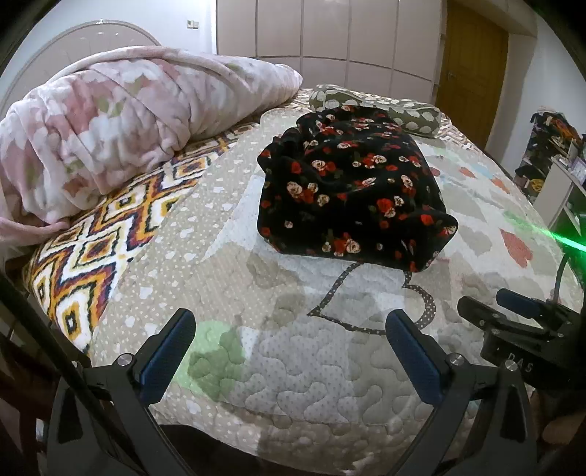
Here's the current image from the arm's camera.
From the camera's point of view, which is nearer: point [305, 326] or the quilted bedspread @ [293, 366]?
quilted bedspread @ [293, 366]
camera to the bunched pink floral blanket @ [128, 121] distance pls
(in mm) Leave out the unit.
295
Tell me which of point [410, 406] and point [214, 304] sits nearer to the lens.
point [410, 406]
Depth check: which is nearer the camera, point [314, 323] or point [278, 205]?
point [314, 323]
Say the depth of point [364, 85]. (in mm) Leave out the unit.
1642
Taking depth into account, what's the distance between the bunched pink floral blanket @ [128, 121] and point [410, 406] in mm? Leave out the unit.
568
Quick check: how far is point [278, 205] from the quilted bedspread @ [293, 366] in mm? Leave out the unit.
158
